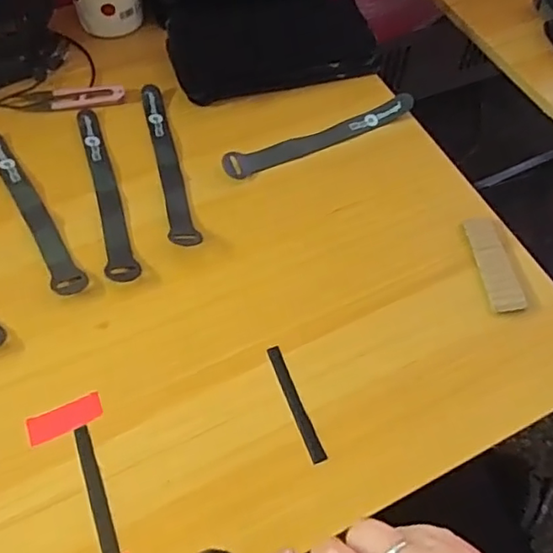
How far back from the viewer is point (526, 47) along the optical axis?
654mm

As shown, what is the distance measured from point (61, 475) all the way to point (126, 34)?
44.1cm

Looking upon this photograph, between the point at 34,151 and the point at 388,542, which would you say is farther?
the point at 34,151

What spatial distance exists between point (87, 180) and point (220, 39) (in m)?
0.203

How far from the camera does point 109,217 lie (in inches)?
19.03

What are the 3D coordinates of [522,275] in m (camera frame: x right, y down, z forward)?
(0.197, -0.002, 0.464)

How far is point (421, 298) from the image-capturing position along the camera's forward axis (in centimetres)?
45.3

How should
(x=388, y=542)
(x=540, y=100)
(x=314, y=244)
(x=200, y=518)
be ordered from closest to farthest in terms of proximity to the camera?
(x=388, y=542) < (x=200, y=518) < (x=314, y=244) < (x=540, y=100)

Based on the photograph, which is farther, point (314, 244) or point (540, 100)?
point (540, 100)

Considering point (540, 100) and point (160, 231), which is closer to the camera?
point (160, 231)

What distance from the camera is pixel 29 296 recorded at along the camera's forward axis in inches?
17.50

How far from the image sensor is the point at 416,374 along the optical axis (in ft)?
1.398

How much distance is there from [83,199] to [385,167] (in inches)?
10.44

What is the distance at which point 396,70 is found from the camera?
1.052m

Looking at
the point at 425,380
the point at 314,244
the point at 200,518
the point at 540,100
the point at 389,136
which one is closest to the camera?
the point at 200,518

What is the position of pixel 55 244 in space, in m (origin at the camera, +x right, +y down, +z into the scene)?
(-0.179, -0.027, 0.469)

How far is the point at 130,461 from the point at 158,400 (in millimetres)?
42

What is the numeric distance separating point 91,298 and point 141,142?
0.161 metres

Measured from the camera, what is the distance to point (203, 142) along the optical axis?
1.718 ft

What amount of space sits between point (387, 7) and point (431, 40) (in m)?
0.165

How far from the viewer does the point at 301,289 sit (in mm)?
453

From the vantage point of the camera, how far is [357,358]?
431 mm

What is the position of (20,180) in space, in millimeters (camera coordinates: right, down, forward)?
(-224, -85, 500)
